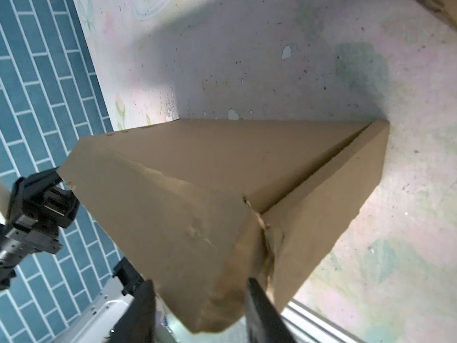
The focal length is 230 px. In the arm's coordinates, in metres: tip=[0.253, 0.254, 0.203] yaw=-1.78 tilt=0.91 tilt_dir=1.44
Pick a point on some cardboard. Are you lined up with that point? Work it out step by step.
Cardboard: pixel (221, 202)
Going straight down, the gripper lands at: (193, 291)
Gap right in the picture ≈ -0.009 m, after correcting for the viewing angle (in raw pixels, the point is right of the landing spot)
Gap up in the picture ≈ 0.026 m
Picture right, in the arm's axes = (cos(yaw), sin(yaw)) = (cos(-1.78), sin(-1.78)) = (-0.208, -0.978)
Picture up, in the arm's axes = (-sin(yaw), cos(yaw)) = (0.978, -0.208)
Move = gap right × picture right + gap up × picture up = -0.009 × (-0.208, -0.978) + 0.026 × (0.978, -0.208) = (0.027, 0.003) m
New position = tip + move = (0.253, 0.254) + (0.027, 0.003) = (0.280, 0.257) m
Distance to move = √(0.027² + 0.003²) = 0.027 m
Lined up (within 0.02 m)? 0.027 ≥ 0.02, so no
